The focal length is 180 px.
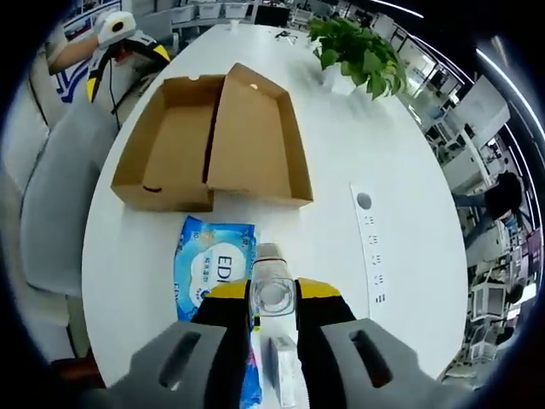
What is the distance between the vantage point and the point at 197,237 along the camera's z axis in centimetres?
22.7

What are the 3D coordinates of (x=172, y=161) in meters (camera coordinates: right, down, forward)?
(-0.197, -0.078, 0.305)

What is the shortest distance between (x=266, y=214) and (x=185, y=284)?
172 mm

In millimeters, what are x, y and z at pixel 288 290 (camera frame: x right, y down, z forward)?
(9, 55, 99)

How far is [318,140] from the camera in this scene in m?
0.401

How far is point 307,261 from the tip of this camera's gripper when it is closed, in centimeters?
16.5

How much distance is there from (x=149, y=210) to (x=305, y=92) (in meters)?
0.534

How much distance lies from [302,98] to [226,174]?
392 mm

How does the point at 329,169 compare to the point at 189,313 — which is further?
the point at 329,169

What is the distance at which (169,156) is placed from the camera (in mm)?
307

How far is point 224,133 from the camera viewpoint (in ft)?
0.836

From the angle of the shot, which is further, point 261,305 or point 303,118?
point 303,118

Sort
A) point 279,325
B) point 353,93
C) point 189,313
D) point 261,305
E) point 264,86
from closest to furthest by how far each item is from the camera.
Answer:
point 261,305 < point 189,313 < point 279,325 < point 264,86 < point 353,93

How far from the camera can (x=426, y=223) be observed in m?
0.374

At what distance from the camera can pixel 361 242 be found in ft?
1.025

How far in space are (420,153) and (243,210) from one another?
0.703 metres

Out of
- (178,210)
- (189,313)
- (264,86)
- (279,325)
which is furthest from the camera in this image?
(264,86)

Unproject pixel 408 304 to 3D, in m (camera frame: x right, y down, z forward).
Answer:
(0.309, 0.236, 0.270)

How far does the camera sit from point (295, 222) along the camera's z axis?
0.305 meters

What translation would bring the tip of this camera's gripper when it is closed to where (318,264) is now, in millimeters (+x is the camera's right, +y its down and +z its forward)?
(65, 51, 154)

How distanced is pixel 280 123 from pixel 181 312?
40.3 centimetres

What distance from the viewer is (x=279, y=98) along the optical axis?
398 mm

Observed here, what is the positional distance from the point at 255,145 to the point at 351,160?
23.9 cm

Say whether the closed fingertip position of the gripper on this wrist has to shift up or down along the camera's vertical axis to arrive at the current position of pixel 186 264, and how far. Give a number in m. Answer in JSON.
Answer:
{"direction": "down", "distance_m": 0.031}

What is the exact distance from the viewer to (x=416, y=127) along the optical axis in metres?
0.626

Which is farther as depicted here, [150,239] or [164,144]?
[164,144]

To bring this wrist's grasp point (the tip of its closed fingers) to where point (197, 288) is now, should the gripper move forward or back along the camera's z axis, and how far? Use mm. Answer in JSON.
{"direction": "forward", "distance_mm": 75}
